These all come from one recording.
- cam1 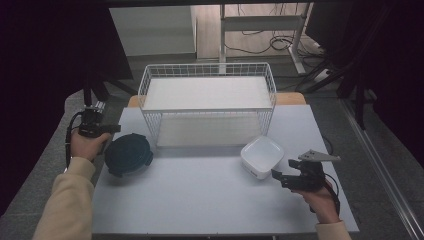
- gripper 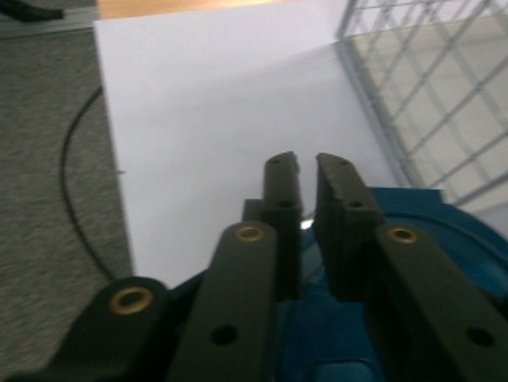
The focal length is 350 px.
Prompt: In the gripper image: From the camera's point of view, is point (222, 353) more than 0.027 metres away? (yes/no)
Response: yes

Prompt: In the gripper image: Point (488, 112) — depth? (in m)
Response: 0.234 metres

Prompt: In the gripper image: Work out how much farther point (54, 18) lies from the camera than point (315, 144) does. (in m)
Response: 0.841 metres

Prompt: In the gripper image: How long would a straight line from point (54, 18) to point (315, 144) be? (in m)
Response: 1.157 metres

